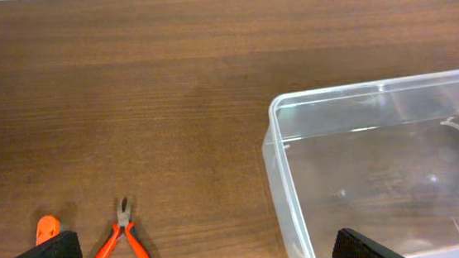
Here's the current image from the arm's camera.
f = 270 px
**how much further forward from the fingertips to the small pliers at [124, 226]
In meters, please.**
0.165

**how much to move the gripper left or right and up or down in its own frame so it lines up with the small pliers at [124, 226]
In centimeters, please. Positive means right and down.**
-9.7, 14.2

